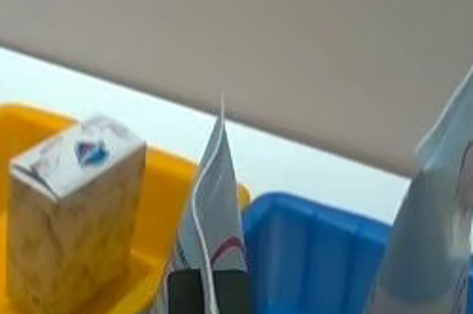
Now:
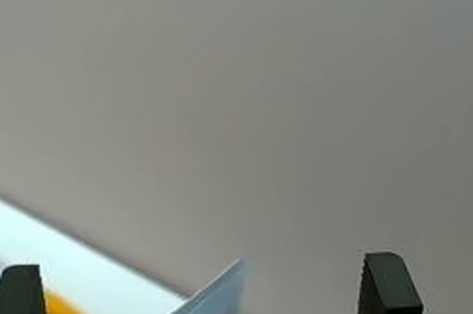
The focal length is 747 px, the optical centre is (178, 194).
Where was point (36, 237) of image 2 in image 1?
[124, 105]
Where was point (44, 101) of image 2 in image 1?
out of view
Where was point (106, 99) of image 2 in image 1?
out of view
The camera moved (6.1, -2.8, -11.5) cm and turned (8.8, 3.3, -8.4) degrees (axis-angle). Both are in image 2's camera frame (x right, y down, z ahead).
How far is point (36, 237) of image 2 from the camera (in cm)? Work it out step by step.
In image 1: (124, 105)
Lens distortion: small
Corrected for the turn = (124, 105) rotated by (-8.8, -3.3, 8.4) degrees = (86, 210)
Parallax in x = 86 - 36 = 50 px
Pixels from centre = 86 - 178 = -92 px
Depth = (focal length * move right - pixels from centre * move ahead) / parallax = (747 * 6.1 - (-92) * (-11.5)) / 50 = (4556.7 - 1058) / 50 = 3498.7 / 50 = 70.0 cm
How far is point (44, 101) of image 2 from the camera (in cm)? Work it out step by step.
In image 1: out of view, so can't triangulate
Depth by eye ≈ 65.5 cm
